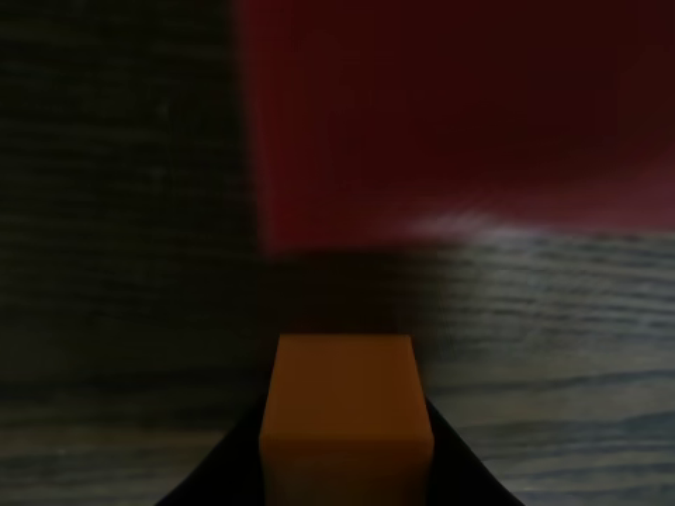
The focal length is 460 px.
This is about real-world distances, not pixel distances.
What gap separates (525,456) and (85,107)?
113 mm

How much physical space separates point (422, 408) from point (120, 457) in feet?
0.24

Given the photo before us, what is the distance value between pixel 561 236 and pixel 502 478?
6.2 centimetres

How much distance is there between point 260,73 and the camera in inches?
2.75

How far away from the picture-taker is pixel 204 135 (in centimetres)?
7.4

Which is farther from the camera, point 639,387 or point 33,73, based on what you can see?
point 639,387

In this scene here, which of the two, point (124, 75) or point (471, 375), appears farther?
point (471, 375)

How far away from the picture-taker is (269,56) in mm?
69

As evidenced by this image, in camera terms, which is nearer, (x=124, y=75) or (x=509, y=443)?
(x=124, y=75)

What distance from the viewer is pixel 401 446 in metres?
0.07

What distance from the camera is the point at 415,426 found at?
0.07 metres

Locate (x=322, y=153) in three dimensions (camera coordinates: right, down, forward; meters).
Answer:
(-0.002, -0.016, 0.075)

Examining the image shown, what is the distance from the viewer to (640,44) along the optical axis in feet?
0.22

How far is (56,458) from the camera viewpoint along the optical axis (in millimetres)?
103

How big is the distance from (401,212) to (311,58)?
2.9 centimetres

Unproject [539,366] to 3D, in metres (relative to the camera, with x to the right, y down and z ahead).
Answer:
(0.042, 0.023, 0.093)

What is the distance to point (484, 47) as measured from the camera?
0.07 m
